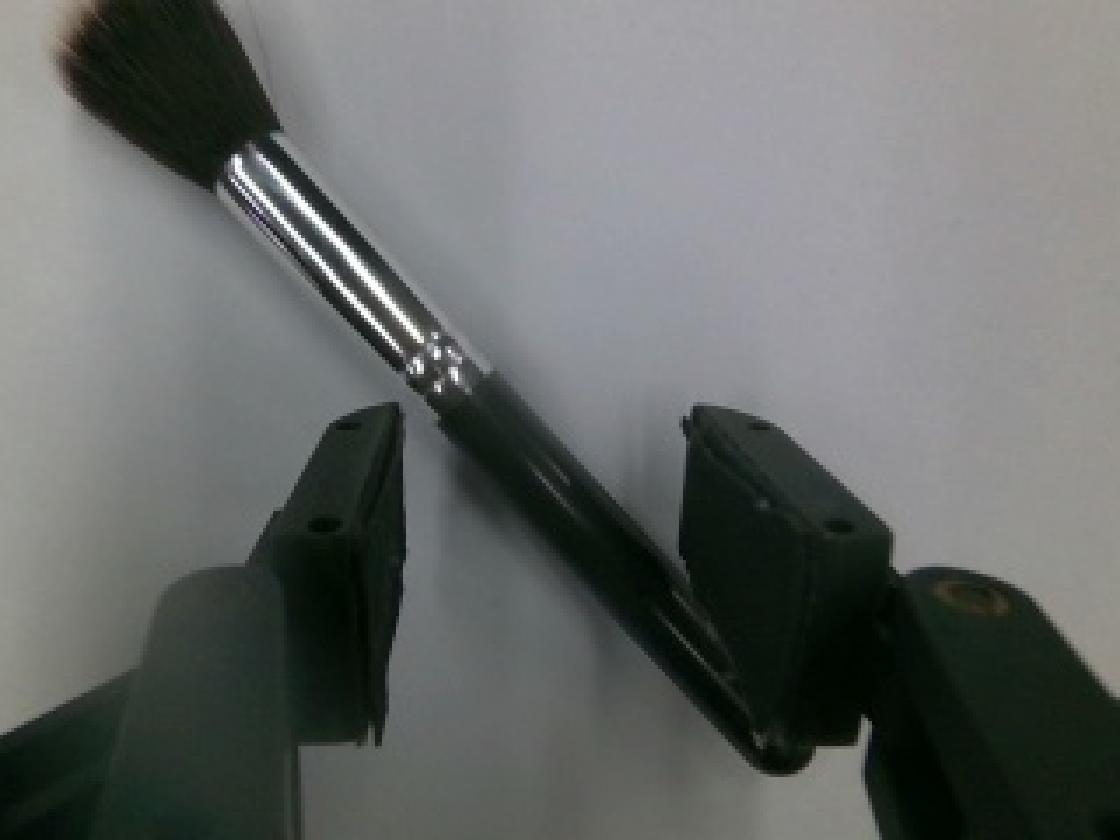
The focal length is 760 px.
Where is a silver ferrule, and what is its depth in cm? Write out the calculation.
Position in the image: (271, 190)
Edges: (235, 153), (470, 388)
Size in the image = √((470 − 235)² + (388 − 153)²) = 332 px
Physical size ≈ 4.7 cm
Distance = focal length × physical size ÷ size in the image = 760 × 4.7 ÷ 332 = 10.8 cm
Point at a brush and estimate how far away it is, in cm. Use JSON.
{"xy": [152, 61], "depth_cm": 10.2}
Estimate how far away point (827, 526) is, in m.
0.069
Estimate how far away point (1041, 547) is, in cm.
11.8
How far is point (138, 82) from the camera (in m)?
0.103
